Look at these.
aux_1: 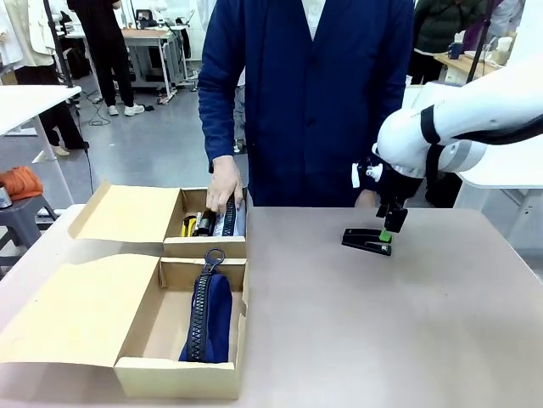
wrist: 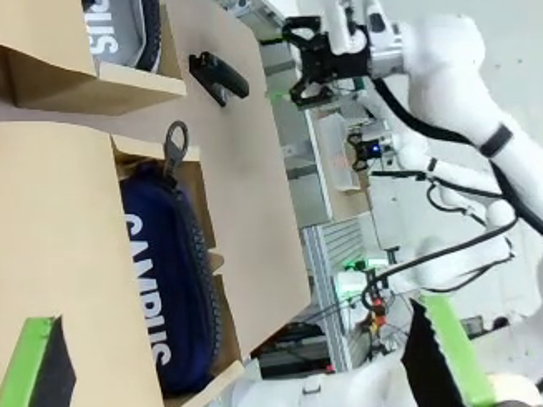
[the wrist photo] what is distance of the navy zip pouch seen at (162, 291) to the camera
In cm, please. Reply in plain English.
Looks like 55.8 centimetres.

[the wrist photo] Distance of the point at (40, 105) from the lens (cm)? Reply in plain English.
About 49.8 centimetres.

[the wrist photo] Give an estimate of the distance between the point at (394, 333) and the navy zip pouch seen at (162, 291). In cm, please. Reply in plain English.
Approximately 223.7 centimetres.

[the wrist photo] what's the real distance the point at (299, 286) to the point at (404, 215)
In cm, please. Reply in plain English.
Approximately 216.5 centimetres.

